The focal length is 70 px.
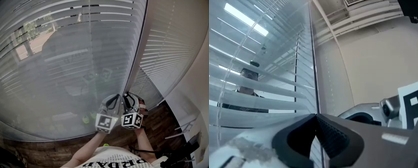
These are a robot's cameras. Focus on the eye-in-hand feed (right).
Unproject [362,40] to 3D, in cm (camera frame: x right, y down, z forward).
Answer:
(130.6, -110.9, 155.1)

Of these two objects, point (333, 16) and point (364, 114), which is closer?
point (364, 114)

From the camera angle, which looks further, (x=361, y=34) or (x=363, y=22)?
(x=361, y=34)

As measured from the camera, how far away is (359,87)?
148.0cm

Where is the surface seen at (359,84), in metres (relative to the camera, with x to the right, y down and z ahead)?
(0.990, 0.026, 1.489)

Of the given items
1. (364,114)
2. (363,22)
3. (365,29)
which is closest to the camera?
(364,114)

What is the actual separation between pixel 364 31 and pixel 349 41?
1.850 ft

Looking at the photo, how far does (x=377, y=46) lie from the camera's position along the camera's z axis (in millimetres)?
1348

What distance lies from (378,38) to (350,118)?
7.572ft

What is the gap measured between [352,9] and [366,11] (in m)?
0.327

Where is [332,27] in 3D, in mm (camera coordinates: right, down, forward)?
(476, -1356, 1477)

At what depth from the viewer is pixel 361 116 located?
12.8cm

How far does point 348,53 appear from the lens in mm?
1705

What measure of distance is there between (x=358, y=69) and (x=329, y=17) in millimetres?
1631

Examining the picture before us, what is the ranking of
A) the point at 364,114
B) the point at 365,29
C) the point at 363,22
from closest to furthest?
the point at 364,114
the point at 363,22
the point at 365,29

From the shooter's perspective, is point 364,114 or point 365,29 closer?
point 364,114

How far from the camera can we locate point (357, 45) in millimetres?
1619

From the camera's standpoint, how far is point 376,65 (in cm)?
133.7

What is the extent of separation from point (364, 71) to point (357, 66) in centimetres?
21.4

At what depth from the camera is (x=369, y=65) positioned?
4.674ft

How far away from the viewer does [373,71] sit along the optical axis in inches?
53.81

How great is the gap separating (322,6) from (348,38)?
1.170 metres

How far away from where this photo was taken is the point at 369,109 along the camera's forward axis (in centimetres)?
12.4
